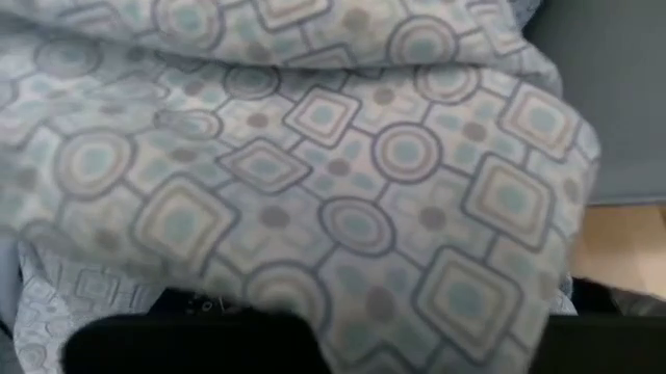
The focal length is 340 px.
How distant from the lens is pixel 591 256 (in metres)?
0.244

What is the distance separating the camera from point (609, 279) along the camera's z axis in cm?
24.3

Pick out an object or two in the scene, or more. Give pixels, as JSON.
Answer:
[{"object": "pale patterned garment", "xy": [313, 167]}]

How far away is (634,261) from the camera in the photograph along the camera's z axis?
253 mm

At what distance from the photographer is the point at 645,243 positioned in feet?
0.854

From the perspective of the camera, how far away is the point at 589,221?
0.251 m

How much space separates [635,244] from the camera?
25.7 cm

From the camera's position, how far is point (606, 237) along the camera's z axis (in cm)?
25.2
